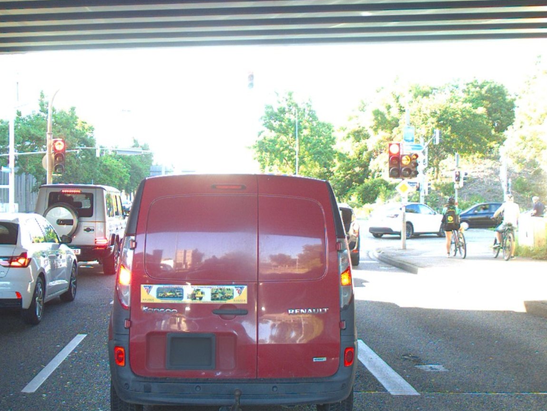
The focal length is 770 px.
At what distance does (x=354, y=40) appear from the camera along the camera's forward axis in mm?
18786

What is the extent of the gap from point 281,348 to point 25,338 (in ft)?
16.4

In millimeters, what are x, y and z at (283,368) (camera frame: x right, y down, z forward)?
(64, 1023, 5061)

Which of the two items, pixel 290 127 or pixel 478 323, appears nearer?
pixel 478 323

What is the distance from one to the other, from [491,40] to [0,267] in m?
13.2

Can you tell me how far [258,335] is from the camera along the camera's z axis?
16.4 feet

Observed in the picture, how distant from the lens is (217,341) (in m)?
5.03

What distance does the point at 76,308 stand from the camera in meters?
11.6

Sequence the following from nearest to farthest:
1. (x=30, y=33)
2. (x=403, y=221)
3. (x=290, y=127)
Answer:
(x=30, y=33) → (x=403, y=221) → (x=290, y=127)

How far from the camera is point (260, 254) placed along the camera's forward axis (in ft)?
16.6

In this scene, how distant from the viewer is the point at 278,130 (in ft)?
238

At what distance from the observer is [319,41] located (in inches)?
742

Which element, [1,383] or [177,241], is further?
[1,383]

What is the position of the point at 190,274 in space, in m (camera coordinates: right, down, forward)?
(-0.54, 0.43, 5.02)

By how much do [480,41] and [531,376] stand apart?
1266cm

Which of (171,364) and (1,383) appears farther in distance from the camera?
(1,383)

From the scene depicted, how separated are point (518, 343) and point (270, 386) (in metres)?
5.23

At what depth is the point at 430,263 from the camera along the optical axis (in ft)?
65.4

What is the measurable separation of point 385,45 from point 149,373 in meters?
15.1

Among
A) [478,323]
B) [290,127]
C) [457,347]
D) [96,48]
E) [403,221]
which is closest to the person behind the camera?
[457,347]

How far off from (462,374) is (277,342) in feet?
10.3

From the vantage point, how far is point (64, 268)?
11576 millimetres

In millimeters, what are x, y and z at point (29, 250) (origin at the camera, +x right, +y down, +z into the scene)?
(-3167, 551, 9830)
